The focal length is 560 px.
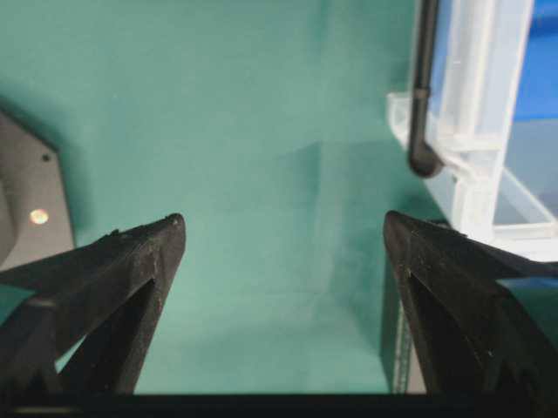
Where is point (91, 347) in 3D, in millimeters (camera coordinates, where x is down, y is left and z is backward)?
(34, 42, -131)

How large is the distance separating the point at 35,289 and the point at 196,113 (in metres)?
0.299

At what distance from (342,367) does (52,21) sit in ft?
1.210

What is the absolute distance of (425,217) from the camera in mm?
440

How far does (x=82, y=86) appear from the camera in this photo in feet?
1.225

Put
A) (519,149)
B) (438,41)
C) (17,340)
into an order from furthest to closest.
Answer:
(519,149) → (438,41) → (17,340)

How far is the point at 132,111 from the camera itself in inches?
15.09

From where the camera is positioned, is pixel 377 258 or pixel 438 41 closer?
pixel 438 41

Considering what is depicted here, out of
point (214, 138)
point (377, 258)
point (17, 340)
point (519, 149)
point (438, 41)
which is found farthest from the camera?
point (377, 258)

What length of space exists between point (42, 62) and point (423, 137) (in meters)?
0.248

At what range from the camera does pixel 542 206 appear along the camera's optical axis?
28.5 cm

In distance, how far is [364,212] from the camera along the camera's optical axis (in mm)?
433

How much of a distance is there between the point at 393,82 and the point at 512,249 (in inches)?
6.57

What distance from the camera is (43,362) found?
0.297 feet

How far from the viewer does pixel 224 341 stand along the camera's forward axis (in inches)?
19.03

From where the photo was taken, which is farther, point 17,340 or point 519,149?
point 519,149

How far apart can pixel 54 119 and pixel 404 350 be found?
0.983 feet

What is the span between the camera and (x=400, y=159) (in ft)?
1.360

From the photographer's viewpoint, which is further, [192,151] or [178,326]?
[178,326]

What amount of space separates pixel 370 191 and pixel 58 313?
1.154 ft

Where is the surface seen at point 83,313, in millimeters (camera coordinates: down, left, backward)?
(20, 34, -100)

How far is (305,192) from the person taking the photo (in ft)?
1.381

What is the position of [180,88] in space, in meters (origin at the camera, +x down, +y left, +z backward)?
(-0.079, 0.061, -0.378)
